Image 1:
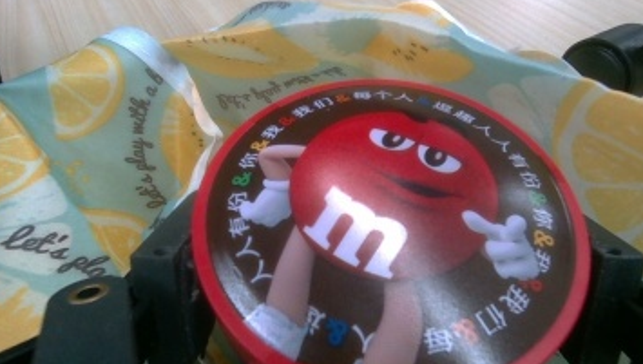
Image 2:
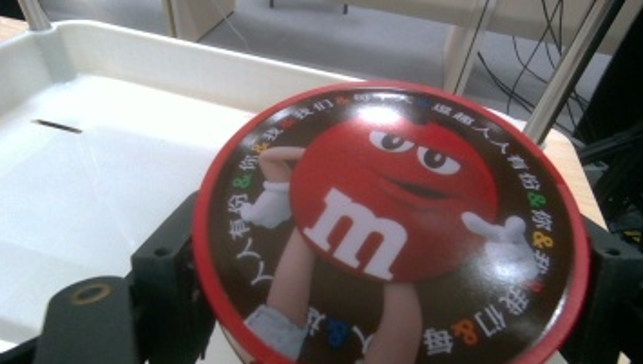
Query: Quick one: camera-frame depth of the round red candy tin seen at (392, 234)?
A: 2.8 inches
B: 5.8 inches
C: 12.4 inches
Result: A
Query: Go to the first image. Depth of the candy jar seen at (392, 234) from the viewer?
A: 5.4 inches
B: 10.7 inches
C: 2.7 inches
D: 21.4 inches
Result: C
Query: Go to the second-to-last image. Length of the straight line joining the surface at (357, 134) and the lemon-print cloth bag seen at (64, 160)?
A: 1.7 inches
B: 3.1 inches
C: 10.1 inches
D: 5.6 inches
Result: B
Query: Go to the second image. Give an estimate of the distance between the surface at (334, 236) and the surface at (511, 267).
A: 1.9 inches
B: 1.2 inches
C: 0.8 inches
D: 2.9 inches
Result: B
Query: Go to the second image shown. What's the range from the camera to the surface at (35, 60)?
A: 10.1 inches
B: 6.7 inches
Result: A
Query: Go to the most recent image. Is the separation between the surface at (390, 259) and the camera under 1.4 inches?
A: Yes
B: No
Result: B
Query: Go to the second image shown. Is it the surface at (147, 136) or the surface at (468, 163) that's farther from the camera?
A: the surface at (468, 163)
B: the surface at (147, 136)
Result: B
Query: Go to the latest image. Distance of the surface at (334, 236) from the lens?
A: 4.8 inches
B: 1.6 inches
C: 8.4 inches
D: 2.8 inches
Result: D
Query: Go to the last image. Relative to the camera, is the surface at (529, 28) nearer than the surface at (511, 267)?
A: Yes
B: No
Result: B
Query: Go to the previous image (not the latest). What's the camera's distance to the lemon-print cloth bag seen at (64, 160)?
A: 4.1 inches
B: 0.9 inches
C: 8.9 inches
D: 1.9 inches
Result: A
